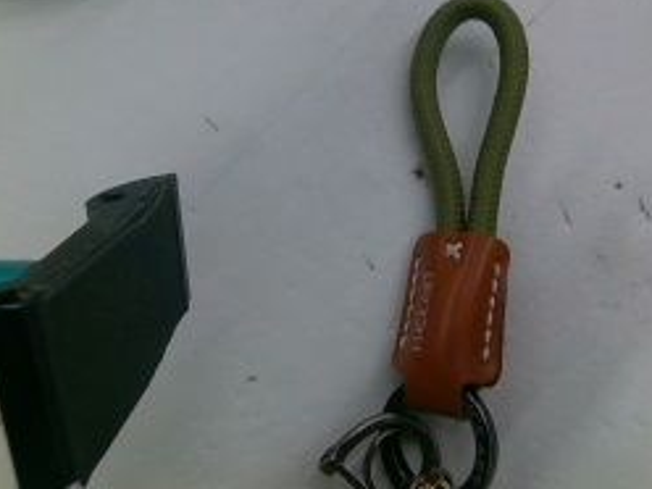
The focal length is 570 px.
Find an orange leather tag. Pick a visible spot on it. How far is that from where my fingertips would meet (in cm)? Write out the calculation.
Where the fingertips would meet: pixel (428, 205), depth ≈ 11.2 cm
Orange leather tag: pixel (448, 358), depth ≈ 11.9 cm
Ahead = object depth - fingertip depth = 11.9 - 11.2 = 0.7 cm
Right of the fingertips ≈ 0.5 cm
Down from the fingertips ≈ 3.3 cm
Distance = √(ahead² + right² + down²) = √(0.7² + 0.5² + 3.3²) = 3.4 cm
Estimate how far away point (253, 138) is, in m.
0.150
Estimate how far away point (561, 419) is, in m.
0.131
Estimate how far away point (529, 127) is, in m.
0.152
